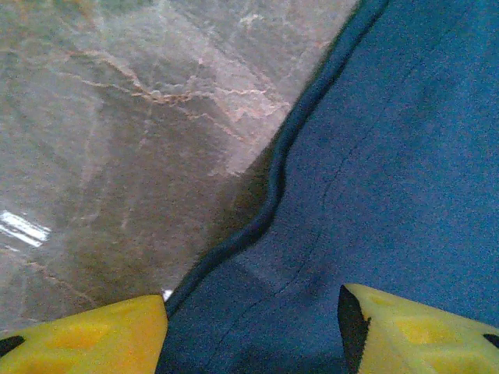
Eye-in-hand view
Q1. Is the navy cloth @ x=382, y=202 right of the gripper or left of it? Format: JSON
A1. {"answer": "right"}

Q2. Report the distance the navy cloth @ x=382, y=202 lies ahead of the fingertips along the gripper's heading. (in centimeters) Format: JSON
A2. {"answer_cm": 2.3}

